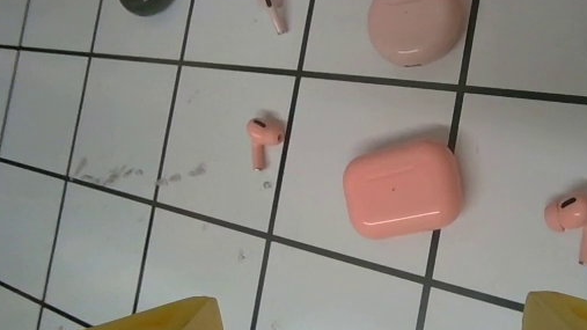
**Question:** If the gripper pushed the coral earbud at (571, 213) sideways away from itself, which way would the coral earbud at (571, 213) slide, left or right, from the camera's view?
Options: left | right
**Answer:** right

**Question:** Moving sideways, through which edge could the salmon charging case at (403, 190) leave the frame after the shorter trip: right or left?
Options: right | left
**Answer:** right

